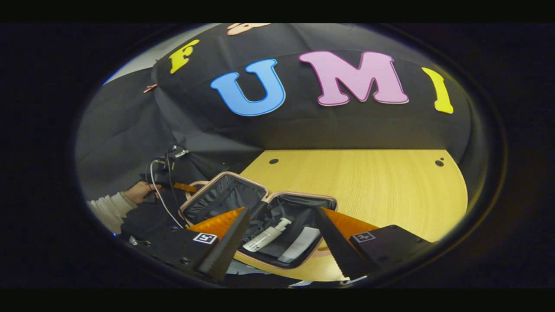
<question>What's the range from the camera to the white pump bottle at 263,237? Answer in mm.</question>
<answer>About 306 millimeters.</answer>
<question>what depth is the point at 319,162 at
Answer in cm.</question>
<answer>62 centimeters or so.</answer>
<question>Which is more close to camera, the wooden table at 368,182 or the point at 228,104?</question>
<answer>The wooden table at 368,182.</answer>
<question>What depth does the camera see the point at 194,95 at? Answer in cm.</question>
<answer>It's roughly 44 centimeters from the lens.</answer>
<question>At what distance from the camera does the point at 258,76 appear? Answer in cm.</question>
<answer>Looks like 39 centimeters.</answer>
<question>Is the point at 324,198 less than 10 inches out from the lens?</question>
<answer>No.</answer>
